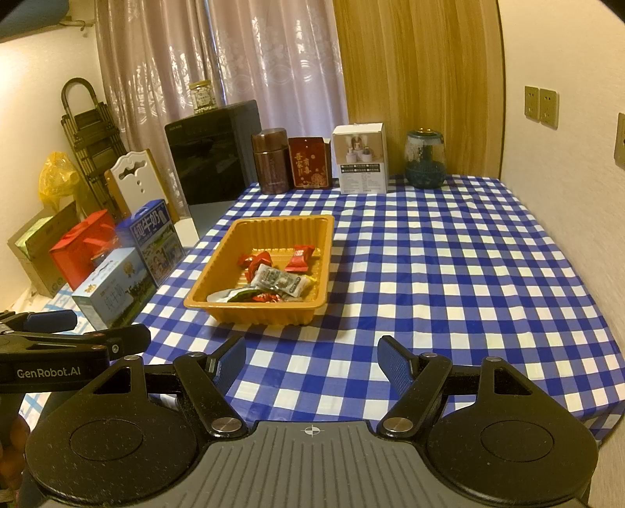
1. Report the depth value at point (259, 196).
Close to 88.1 cm.
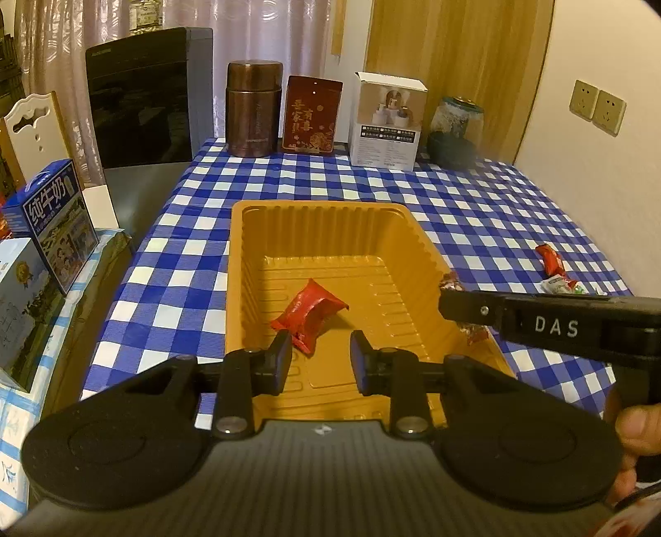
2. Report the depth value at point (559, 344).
Close to 9.1 cm.
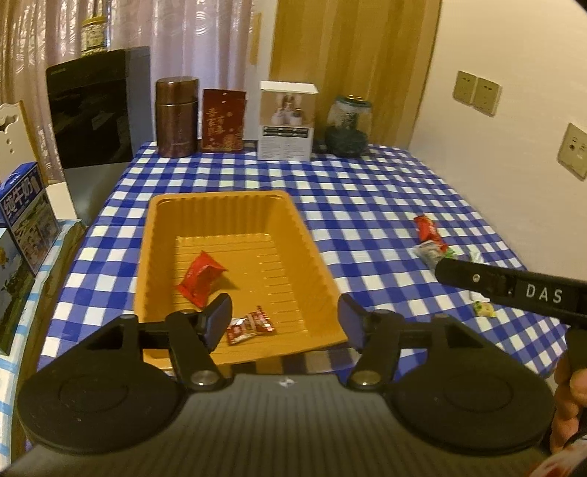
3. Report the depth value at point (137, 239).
Close to 38.7 cm.
